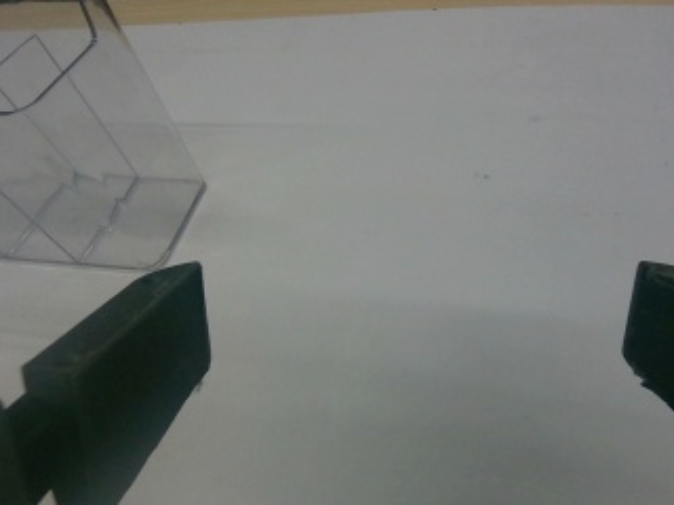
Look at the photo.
Q1. What's the distance from my viewpoint to pixel (466, 70)?
A1. About 28.6 cm.

Q2. How far from pixel (304, 291) is pixel (228, 106)?
A2. About 16.5 cm.

Q3. Give me the direct distance from pixel (660, 137) to pixel (354, 112).
A3. About 16.6 cm.

Q4. Which is more close to camera, pixel (304, 291) or pixel (228, 106)?
A4. Pixel (304, 291).

Q5. Has pixel (66, 293) got more than 8.9 cm of space between it and the camera?
A5. Yes.

Q6. how far pixel (491, 131) from pixel (466, 70)
A6. About 6.4 cm.

